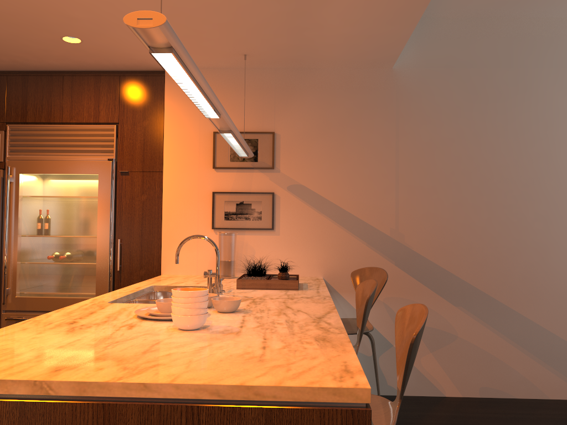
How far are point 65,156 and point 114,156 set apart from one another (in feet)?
1.37

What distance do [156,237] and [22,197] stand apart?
3.84 ft

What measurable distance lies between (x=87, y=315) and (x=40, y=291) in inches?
87.9

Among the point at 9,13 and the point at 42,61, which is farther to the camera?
the point at 42,61

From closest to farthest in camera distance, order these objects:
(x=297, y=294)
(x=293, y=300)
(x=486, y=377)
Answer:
(x=293, y=300), (x=297, y=294), (x=486, y=377)

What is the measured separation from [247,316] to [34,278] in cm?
268

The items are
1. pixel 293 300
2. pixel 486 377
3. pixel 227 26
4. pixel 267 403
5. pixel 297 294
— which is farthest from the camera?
pixel 486 377

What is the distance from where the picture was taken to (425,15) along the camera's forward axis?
3.88 m

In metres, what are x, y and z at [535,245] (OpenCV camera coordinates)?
(1.97, 0.26, 3.84)

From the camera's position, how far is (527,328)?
3.82m

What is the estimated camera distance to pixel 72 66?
3.99 m

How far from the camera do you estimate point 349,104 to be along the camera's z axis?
12.9 feet

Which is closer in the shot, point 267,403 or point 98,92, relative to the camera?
point 267,403

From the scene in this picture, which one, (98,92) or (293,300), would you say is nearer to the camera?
(293,300)

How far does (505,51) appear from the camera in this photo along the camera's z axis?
3902 mm

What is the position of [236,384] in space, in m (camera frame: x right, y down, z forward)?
(-0.11, 0.42, 1.20)

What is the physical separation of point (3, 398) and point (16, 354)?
9.8 inches

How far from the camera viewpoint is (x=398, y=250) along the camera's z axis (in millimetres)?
3879

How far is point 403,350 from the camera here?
67.0 inches

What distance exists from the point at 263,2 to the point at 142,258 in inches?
87.5

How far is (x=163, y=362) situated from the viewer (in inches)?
54.5

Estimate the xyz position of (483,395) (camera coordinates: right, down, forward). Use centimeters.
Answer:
(156, 142, 382)

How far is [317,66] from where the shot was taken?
3.90 meters
